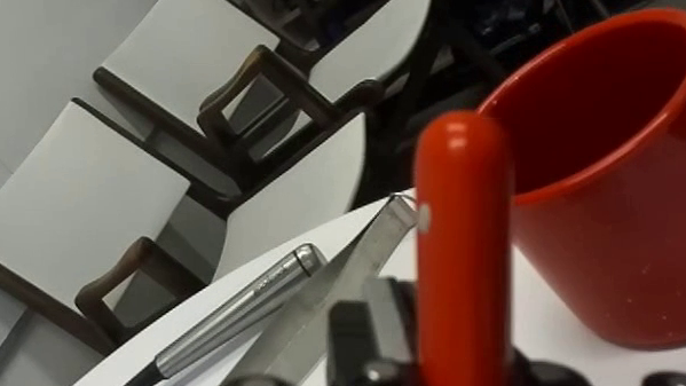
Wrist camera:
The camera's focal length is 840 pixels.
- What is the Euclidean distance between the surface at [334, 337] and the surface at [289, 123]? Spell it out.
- One hundred sixty centimetres.
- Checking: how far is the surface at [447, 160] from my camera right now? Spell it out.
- Twelve centimetres.
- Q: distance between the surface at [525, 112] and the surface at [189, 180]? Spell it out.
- One hundred sixty-four centimetres.
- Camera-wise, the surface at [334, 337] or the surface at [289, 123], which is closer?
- The surface at [334, 337].
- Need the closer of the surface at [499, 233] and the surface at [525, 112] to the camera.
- The surface at [499, 233].
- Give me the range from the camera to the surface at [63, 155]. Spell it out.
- One hundred seventy-three centimetres.
